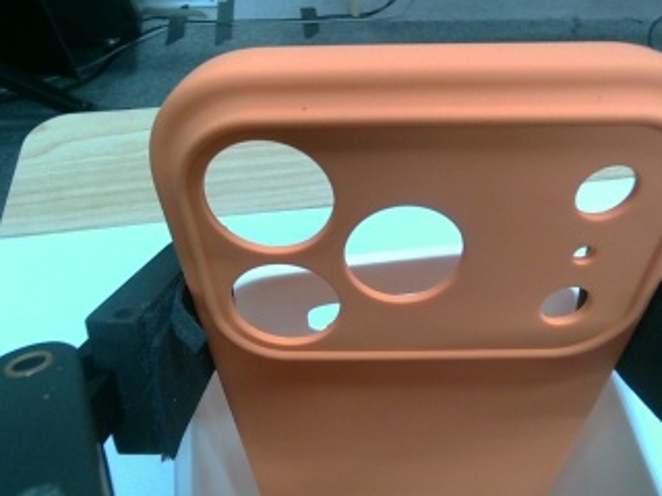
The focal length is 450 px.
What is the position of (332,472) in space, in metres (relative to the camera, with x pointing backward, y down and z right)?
(-0.101, 0.051, 0.000)

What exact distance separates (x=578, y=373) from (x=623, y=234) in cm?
3.1

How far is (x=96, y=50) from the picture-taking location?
1290 mm

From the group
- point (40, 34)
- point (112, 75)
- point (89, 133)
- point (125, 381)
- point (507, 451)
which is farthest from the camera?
point (112, 75)

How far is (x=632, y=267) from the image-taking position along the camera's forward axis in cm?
6.7

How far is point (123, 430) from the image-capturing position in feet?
0.25

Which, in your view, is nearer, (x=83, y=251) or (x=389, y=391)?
(x=389, y=391)

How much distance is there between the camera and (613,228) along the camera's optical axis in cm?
6.3

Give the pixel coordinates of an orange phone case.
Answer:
[439, 271]

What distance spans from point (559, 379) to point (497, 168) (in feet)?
0.15

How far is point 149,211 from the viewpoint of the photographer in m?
0.26

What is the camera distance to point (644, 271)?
6.7cm

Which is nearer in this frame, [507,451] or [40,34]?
[507,451]

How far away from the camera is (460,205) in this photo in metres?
0.06

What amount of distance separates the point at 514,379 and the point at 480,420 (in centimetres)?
1.3

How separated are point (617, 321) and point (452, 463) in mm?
48

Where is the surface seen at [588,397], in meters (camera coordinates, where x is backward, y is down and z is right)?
(-0.084, 0.029, 0.050)

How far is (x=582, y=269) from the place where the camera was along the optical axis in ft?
0.22
